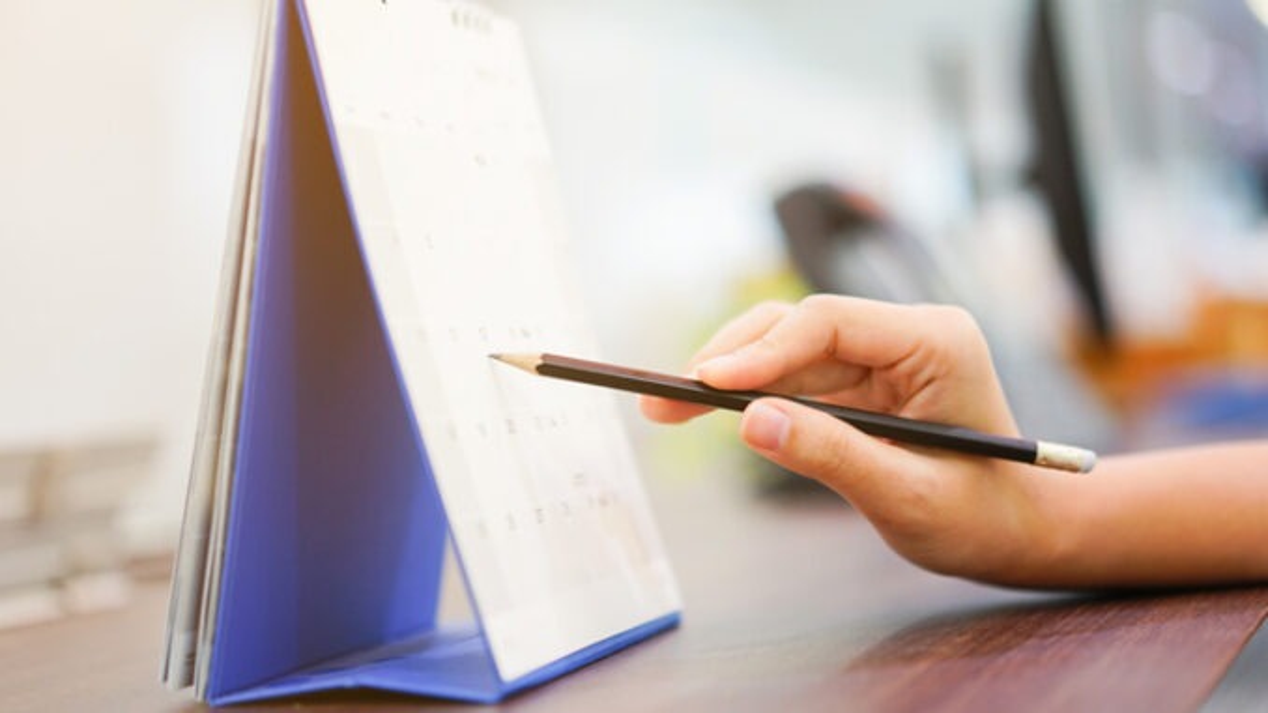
Operator: Need depth of the black pencil at pixel (x=850, y=416) from the camera. I need it in meters. Leave out the unit.
Robot: 0.567
Operator: Actual length of the black pencil at pixel (x=850, y=416), please. I need it in meters. Leave out the unit.
Robot: 0.178
